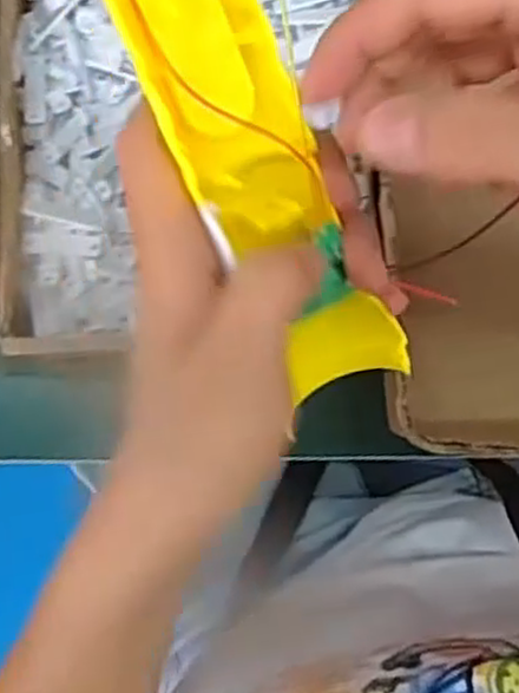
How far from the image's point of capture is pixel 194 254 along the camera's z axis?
24.7 cm

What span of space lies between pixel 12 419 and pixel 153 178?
23.1 cm

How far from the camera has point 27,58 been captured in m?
0.381

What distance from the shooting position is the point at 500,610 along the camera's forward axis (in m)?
0.375

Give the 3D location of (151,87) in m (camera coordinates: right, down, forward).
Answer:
(-0.032, -0.075, 0.237)

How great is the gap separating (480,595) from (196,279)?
0.231 metres

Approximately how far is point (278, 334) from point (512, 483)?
322 mm

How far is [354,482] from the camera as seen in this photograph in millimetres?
628

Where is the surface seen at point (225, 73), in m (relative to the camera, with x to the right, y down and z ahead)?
(-0.010, -0.084, 0.250)

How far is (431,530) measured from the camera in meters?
0.491

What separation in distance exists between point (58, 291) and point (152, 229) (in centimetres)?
14.1

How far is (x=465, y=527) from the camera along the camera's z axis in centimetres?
48.5

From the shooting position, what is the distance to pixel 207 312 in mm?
237

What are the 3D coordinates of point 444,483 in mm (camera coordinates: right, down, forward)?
(119, 87, 562)

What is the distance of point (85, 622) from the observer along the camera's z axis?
11.28 inches

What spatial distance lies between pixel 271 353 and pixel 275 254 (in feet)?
0.095

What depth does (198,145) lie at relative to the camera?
0.249 m

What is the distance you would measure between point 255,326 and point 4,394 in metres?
0.248
